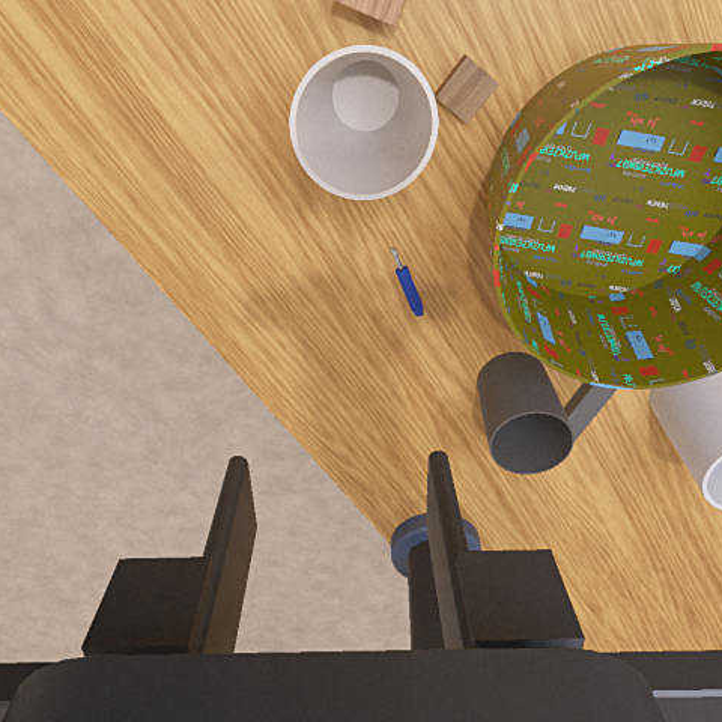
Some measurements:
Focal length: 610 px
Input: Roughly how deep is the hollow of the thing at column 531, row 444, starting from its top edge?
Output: 8 centimetres
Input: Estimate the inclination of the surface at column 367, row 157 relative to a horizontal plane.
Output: 80°
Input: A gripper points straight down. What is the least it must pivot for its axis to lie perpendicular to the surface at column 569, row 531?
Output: 0°
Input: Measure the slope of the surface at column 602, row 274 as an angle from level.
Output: 0°
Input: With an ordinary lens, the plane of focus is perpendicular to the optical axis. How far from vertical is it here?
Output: 56°
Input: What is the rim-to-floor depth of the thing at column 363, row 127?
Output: 8 centimetres
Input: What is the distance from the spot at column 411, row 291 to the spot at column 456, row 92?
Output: 14 centimetres
